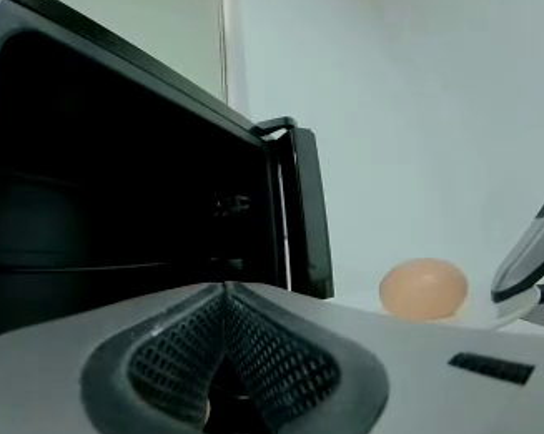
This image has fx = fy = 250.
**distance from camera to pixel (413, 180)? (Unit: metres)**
That's 1.211 metres.

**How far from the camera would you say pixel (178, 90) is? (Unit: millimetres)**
I'd estimate 219 millimetres.

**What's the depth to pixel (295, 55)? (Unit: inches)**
It's about 39.2 inches away.

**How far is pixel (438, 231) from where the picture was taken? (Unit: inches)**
Pixel (438, 231) sits about 50.5 inches away.

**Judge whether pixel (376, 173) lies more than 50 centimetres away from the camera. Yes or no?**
Yes.

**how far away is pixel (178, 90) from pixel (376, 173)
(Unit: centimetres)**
About 106.2 centimetres.

